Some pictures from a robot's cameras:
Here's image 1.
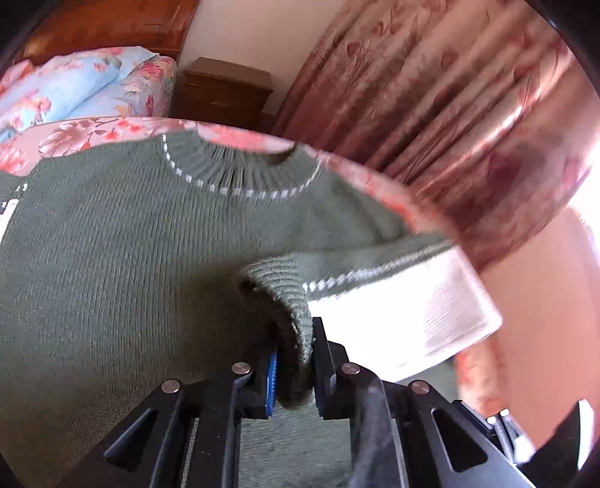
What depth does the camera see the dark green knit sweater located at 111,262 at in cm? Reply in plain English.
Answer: The depth is 9.9 cm.
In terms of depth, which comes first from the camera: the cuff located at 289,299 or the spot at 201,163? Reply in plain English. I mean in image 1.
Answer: Looks like the cuff located at 289,299.
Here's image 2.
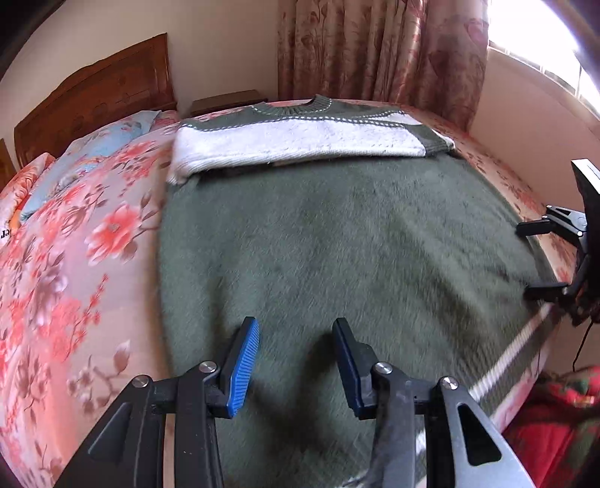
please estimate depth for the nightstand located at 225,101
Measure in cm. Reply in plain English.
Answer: Looks like 116.4 cm.
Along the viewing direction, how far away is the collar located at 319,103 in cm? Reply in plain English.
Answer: It's 36.1 cm away.
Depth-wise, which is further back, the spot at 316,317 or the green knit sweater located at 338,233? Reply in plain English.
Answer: The green knit sweater located at 338,233 is deeper.
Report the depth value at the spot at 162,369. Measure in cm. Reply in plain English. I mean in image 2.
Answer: I'd say 11.4 cm.
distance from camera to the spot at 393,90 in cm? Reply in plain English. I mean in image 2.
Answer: The camera is 48.2 cm from the spot at 393,90.
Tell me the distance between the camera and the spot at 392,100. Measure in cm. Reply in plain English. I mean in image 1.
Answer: About 49.8 cm from the camera.
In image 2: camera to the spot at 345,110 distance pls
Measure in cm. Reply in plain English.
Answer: The spot at 345,110 sits about 35.9 cm away.
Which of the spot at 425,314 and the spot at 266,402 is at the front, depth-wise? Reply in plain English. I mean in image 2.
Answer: The spot at 266,402, it seems.
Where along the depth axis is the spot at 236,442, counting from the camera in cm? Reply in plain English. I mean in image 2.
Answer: The spot at 236,442 sits about 8.8 cm away.
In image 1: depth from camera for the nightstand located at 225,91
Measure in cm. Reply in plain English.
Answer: Close to 89.8 cm.
